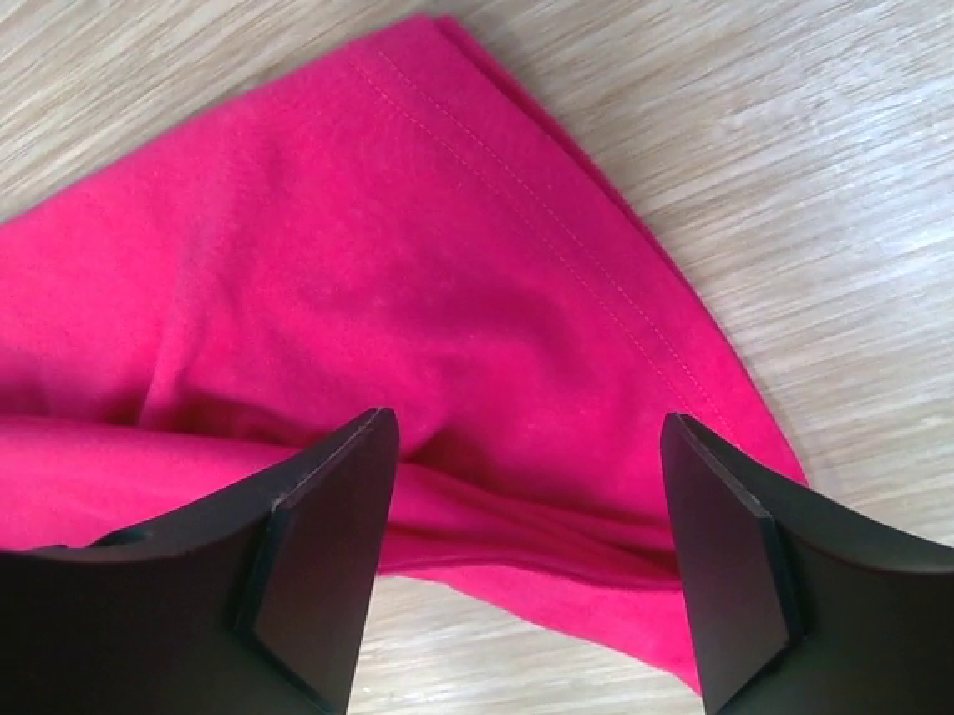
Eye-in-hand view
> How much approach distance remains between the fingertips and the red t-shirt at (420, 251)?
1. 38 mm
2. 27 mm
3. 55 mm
3
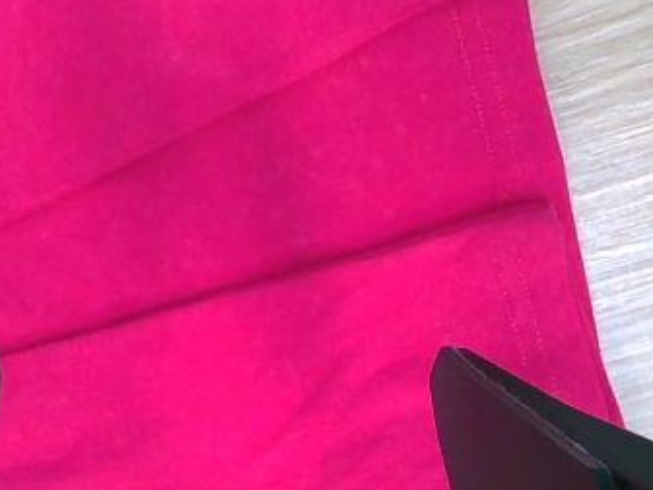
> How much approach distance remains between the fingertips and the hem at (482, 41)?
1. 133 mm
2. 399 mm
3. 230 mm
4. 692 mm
1
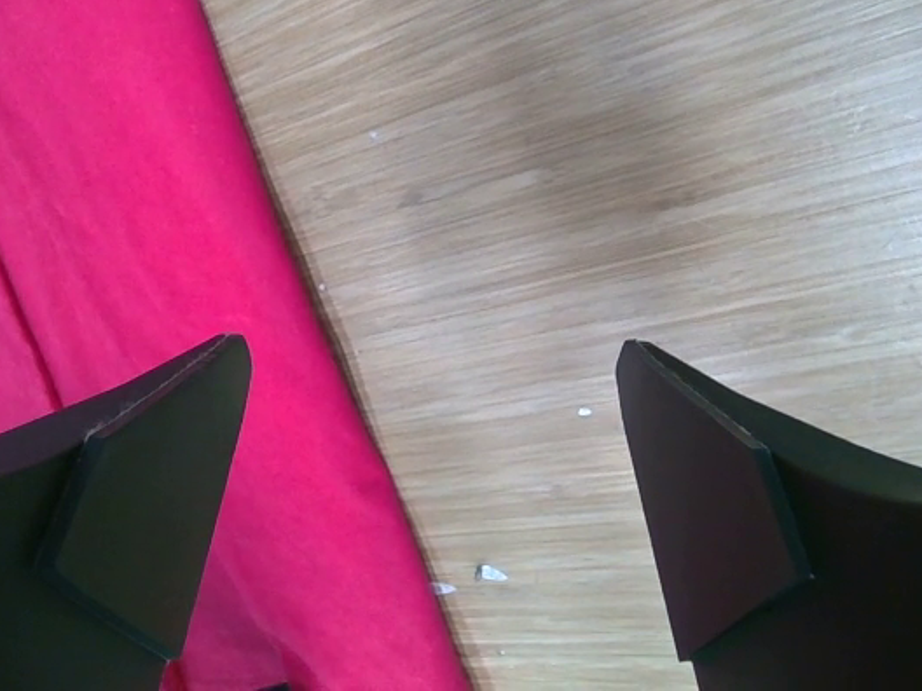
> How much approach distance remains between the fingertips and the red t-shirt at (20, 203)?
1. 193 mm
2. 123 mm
2
